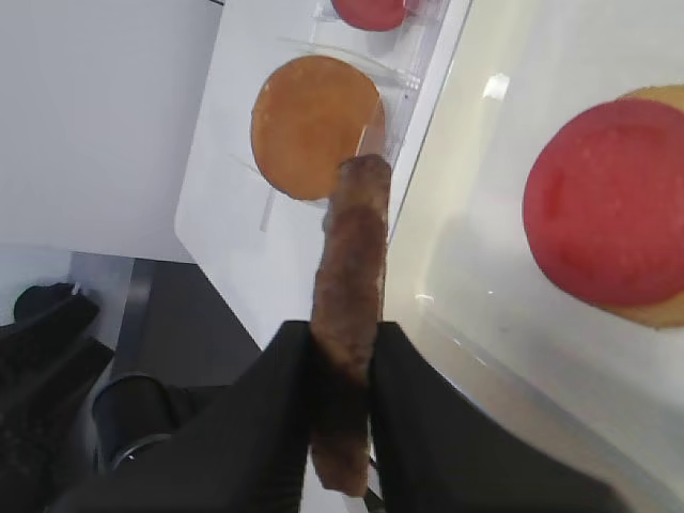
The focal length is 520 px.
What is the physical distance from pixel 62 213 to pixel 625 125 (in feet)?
2.35

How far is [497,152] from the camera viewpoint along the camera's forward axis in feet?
0.96

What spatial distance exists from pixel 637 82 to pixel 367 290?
0.19m

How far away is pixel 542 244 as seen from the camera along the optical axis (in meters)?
0.23

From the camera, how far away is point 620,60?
242mm

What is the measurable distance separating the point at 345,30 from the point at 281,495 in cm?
43.0

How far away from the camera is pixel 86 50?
68.3 centimetres

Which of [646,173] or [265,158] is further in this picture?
[265,158]

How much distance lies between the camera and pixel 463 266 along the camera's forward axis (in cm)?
30.5

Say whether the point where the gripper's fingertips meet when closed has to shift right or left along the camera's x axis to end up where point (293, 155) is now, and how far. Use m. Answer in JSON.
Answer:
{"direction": "left", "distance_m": 0.033}

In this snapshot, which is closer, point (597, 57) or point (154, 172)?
point (597, 57)

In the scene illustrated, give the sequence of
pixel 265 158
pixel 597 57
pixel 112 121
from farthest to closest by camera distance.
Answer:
pixel 112 121, pixel 265 158, pixel 597 57

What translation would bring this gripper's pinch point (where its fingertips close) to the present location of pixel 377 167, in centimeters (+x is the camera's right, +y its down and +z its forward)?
(0.9, -4.4, 1.2)

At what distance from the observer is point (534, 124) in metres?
0.28

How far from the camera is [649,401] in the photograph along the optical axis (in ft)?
0.71

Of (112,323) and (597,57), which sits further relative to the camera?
(112,323)

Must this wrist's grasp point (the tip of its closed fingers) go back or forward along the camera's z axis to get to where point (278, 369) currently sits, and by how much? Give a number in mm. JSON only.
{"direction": "back", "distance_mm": 30}

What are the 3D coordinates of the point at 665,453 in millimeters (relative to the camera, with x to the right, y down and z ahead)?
(127, 85, 208)

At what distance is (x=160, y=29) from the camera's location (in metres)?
0.72

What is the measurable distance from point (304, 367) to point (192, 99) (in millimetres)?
734

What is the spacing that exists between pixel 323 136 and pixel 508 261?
146 millimetres

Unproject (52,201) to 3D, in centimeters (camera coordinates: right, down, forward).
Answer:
(-39.6, -5.3, 71.2)

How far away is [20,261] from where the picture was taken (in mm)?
1276

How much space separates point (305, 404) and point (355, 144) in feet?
0.90

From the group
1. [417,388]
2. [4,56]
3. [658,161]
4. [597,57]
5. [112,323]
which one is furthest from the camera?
[112,323]

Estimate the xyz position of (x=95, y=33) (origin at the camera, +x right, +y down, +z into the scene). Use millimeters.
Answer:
(-324, -268, 683)

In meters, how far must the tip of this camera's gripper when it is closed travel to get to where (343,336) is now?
0.02
